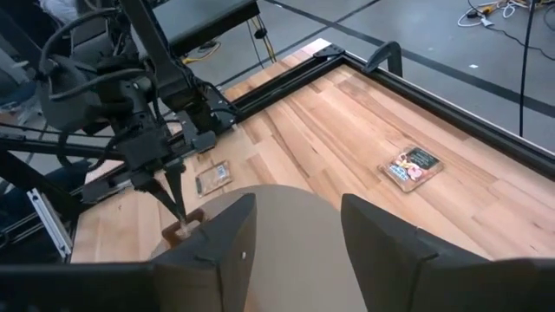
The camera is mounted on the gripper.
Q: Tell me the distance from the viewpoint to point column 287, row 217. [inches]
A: 17.6 inches.
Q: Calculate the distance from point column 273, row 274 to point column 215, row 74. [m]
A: 2.813 metres.
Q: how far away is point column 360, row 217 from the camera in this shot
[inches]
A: 3.5 inches.
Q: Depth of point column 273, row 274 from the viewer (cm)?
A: 39.1 centimetres.
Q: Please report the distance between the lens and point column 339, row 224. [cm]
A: 40.8 centimetres.
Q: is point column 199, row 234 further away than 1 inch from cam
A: Yep.
